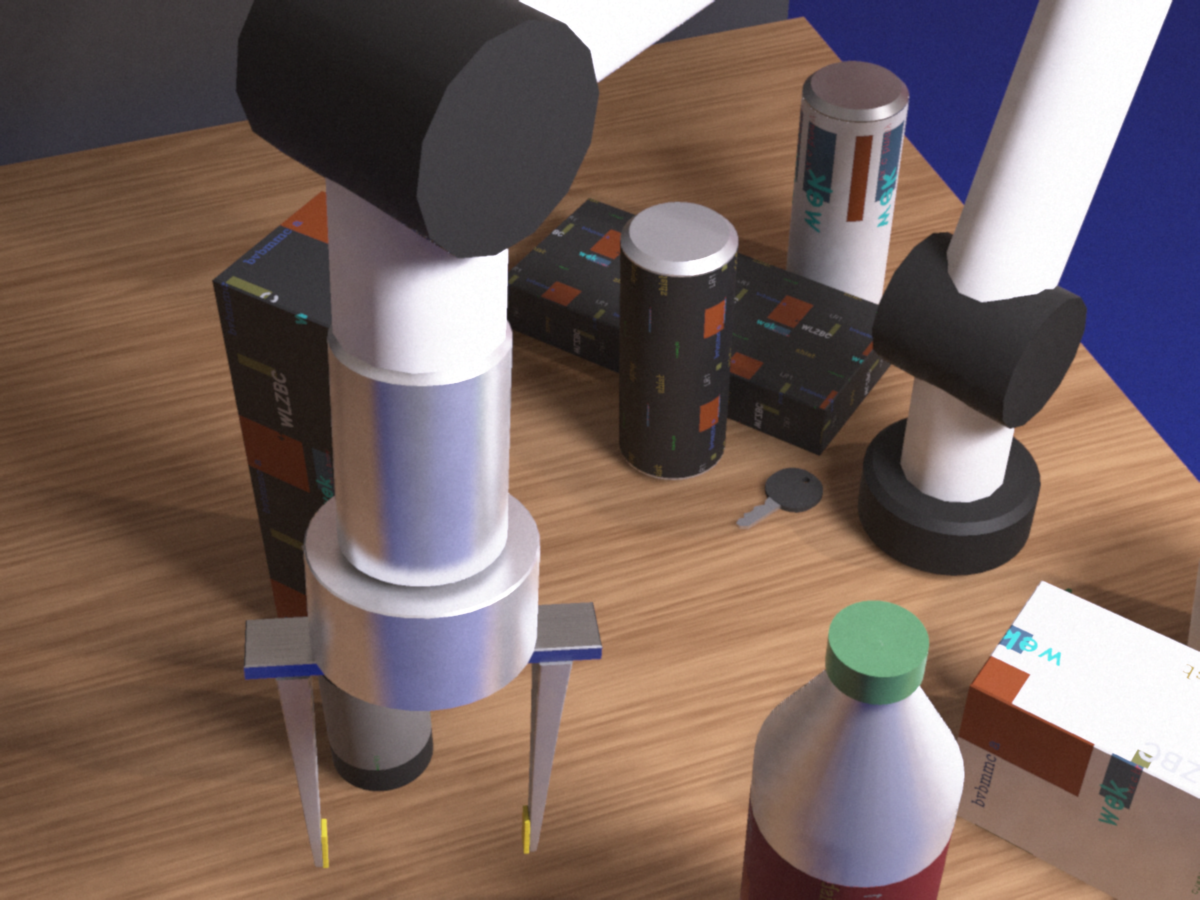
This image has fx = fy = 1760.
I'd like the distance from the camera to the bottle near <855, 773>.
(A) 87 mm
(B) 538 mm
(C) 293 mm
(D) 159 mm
(B) 538 mm

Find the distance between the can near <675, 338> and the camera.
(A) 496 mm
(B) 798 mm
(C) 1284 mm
(B) 798 mm

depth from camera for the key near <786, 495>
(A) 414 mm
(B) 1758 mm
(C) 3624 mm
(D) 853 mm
(D) 853 mm

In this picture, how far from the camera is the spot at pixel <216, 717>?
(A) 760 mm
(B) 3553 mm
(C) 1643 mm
(A) 760 mm

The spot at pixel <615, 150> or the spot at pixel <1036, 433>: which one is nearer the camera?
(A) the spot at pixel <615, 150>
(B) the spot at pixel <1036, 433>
(B) the spot at pixel <1036, 433>

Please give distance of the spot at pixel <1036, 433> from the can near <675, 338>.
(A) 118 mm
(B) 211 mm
(B) 211 mm

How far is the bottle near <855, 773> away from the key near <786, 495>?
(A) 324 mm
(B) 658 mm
(A) 324 mm

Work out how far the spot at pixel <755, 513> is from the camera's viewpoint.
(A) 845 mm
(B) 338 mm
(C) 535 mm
(A) 845 mm

